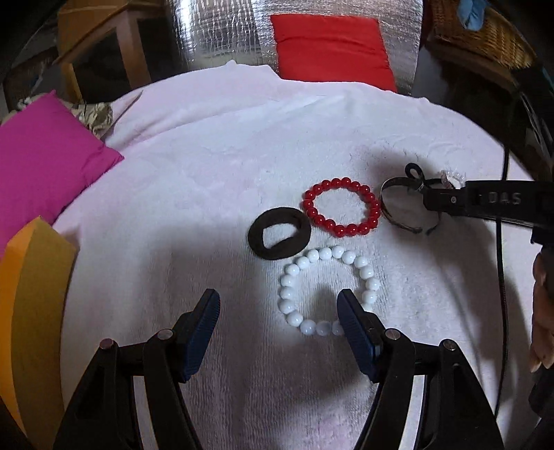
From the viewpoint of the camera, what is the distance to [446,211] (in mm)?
135

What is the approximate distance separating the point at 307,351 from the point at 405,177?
0.180 meters

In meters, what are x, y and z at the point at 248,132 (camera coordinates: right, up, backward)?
(-0.039, 0.144, -0.264)

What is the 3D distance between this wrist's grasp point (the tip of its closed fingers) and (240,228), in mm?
59

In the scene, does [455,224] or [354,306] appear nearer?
[354,306]

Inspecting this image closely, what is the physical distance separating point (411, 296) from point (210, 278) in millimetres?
136

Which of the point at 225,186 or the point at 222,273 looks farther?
the point at 225,186

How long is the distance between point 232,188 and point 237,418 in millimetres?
180

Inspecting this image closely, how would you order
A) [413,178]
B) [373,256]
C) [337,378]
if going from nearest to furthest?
[337,378]
[373,256]
[413,178]

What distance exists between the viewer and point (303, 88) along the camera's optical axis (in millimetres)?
391

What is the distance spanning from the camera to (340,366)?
0.327ft

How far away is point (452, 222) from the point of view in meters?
0.145

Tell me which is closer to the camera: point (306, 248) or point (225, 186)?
point (306, 248)

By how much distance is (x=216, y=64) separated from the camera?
63.1 cm

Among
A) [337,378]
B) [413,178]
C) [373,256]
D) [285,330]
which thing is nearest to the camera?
[337,378]

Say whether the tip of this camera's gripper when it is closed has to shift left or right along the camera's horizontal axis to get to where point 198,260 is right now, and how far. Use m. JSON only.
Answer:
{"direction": "left", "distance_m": 0.057}

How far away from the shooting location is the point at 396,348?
0.207 feet

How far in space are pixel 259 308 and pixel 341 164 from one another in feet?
0.513

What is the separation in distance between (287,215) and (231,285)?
6.9 cm

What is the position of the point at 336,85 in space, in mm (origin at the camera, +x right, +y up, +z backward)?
(141, 360, -396)

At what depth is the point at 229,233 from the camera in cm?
16.1

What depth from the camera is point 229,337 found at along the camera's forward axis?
0.114m

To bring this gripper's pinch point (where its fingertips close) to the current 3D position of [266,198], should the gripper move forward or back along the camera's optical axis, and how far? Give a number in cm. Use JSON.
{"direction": "forward", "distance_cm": 4.8}

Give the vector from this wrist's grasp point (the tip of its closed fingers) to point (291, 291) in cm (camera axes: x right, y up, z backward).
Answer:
(0.9, 0.1, 0.0)

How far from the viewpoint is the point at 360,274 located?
133 mm

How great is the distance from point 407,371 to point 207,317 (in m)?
0.089

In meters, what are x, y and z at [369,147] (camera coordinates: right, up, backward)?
(0.108, 0.105, -0.216)
